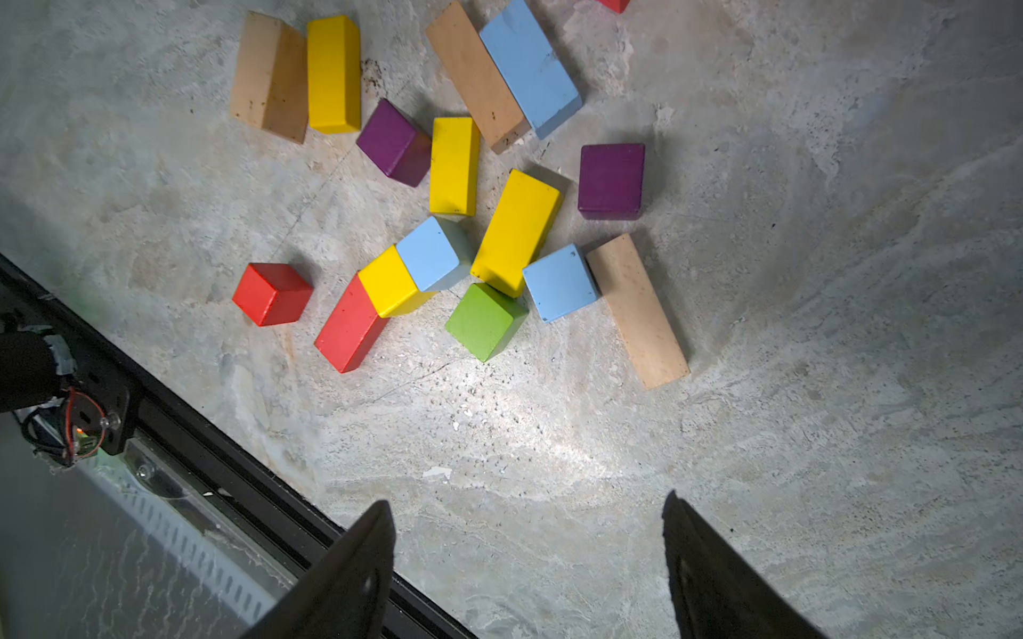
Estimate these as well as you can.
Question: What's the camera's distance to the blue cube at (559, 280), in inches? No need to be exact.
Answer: 7 in.

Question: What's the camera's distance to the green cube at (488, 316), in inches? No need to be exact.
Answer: 8 in.

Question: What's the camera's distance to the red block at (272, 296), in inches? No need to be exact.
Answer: 9 in.

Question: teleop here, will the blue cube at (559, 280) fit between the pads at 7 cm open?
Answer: Yes.

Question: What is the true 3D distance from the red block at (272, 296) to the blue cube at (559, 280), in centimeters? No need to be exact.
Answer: 19 cm.

